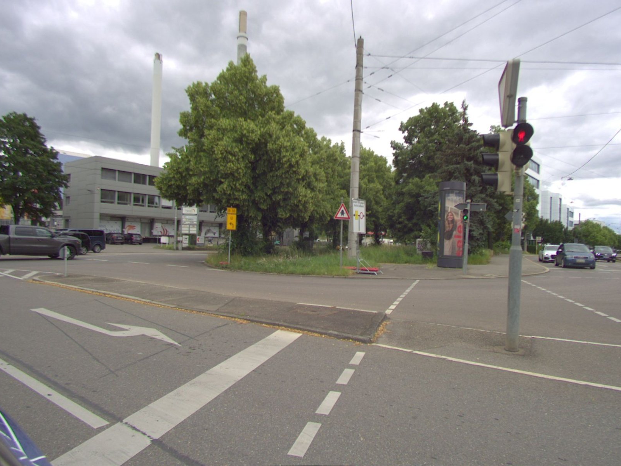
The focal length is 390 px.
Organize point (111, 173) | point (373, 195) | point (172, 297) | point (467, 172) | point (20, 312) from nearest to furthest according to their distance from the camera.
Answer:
point (20, 312) → point (172, 297) → point (467, 172) → point (373, 195) → point (111, 173)

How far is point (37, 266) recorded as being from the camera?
19.6 m

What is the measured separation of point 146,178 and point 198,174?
44.8 metres

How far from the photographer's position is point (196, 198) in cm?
2625

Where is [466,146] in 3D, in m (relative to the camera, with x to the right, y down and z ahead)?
(11.86, -6.38, 29.26)

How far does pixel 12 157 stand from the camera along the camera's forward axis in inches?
1273

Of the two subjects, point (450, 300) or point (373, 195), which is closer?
point (450, 300)

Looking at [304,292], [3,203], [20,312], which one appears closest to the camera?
[20,312]

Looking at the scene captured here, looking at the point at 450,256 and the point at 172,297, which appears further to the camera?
the point at 450,256

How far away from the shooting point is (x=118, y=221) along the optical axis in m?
63.0

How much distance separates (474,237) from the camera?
88.7 ft

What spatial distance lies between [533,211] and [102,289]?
70.3 metres

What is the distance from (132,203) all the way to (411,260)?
48.9 metres

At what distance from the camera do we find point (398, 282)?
15807 millimetres

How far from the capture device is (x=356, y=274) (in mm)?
18423

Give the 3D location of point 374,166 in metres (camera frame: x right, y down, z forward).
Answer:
(9.76, -9.78, 58.66)

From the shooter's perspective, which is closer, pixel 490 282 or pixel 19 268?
pixel 490 282

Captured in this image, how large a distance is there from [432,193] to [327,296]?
70.0 ft

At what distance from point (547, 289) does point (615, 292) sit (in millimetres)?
1792

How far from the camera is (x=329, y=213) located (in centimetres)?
3560

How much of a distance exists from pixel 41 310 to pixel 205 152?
16.8 metres

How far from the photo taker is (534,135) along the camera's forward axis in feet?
16.7

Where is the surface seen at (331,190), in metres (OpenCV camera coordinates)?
(2.28, -4.59, 42.42)
